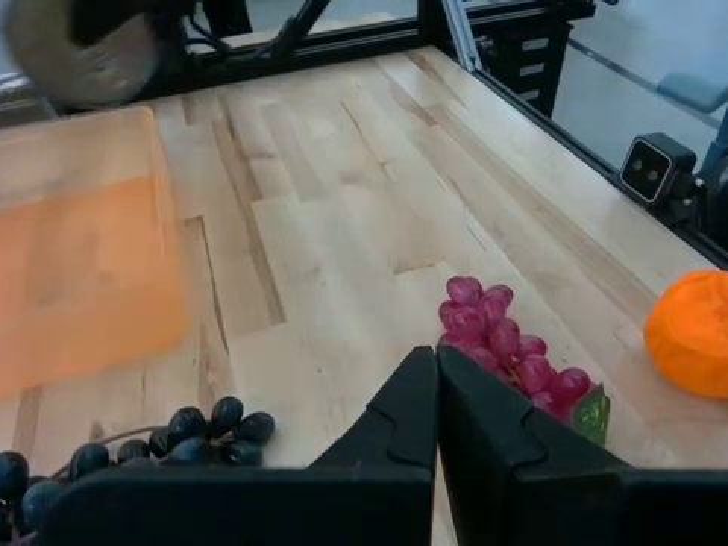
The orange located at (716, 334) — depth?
256mm
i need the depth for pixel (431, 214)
431mm
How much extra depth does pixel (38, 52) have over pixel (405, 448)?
255mm
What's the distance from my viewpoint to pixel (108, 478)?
36mm
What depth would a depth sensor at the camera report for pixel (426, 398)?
77mm
